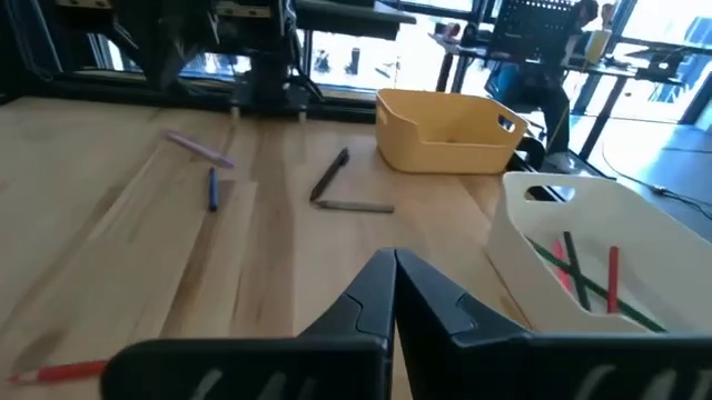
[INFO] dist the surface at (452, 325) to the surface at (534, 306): 258 millimetres
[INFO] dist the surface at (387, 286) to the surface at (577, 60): 2797 millimetres
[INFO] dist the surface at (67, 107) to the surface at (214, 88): 207 millimetres
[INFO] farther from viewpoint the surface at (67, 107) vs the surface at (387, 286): the surface at (67, 107)
